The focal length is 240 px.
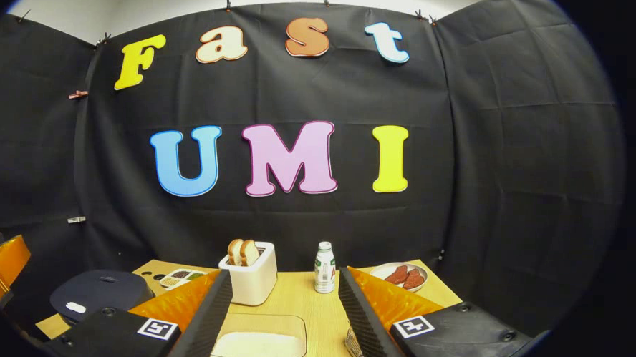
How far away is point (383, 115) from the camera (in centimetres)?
94.4

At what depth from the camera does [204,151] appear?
83.5 centimetres

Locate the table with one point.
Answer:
(319, 335)

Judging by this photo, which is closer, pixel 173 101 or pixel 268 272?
pixel 268 272

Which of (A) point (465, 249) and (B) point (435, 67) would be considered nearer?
(A) point (465, 249)

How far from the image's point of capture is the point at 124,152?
738 mm

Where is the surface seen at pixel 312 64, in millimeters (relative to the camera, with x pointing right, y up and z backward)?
(-8, 564, -895)

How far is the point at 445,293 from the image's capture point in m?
0.545

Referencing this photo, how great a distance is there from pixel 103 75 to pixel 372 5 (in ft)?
5.193

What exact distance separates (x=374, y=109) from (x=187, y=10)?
115.9 centimetres

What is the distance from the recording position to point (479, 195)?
2.777ft

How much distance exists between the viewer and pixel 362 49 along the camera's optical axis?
929 mm

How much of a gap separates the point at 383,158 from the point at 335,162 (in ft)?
0.697

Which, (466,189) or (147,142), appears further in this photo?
(466,189)

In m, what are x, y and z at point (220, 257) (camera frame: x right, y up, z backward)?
(-0.402, -0.393, -0.865)

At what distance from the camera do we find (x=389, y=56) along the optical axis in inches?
37.60

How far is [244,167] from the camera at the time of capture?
867mm

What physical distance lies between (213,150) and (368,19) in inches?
43.82
